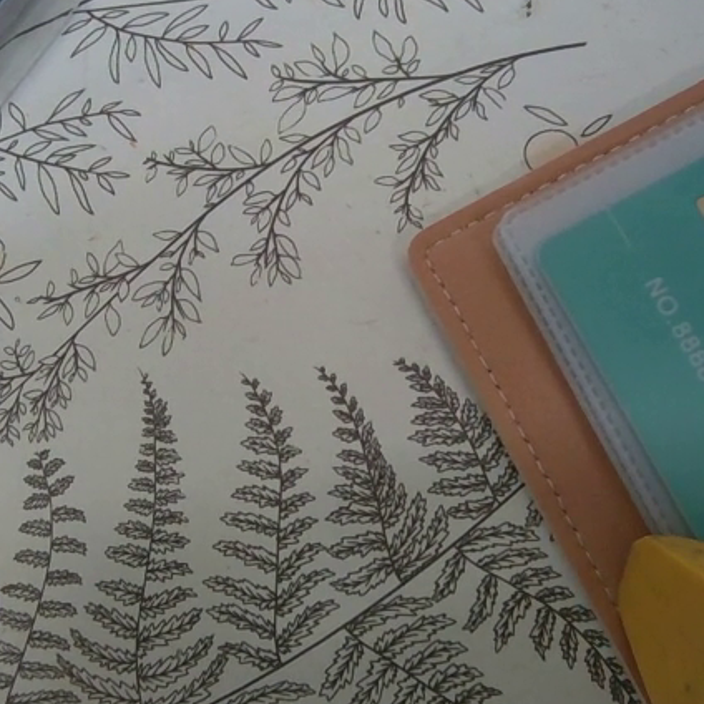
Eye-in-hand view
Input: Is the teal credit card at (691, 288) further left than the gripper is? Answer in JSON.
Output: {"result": false}
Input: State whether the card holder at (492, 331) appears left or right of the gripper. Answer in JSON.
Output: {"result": "right"}
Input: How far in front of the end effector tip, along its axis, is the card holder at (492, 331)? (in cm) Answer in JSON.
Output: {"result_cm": 2.4}
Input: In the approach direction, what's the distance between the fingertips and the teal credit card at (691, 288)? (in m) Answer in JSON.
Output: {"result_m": 0.017}
